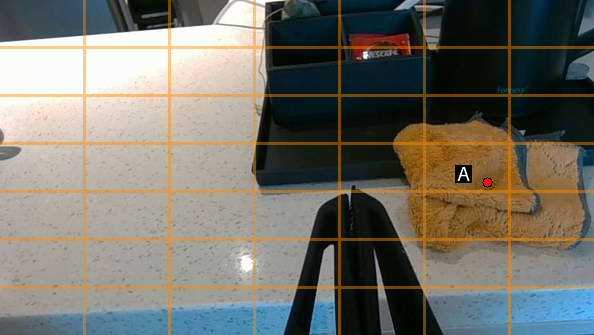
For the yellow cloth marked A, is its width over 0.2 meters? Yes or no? No.
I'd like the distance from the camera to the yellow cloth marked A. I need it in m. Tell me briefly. The estimated depth of the yellow cloth marked A from the camera is 0.32 meters.
